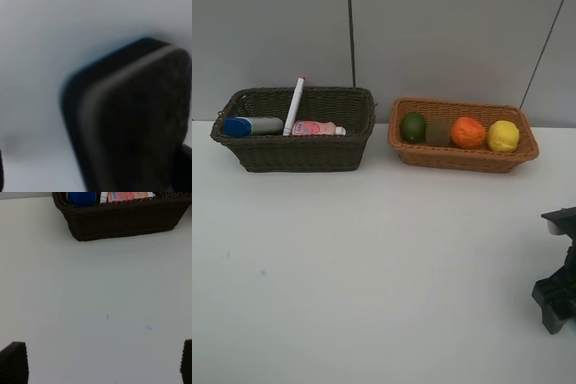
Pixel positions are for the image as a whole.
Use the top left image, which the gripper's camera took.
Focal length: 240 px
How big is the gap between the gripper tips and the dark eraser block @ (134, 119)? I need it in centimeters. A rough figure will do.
4cm
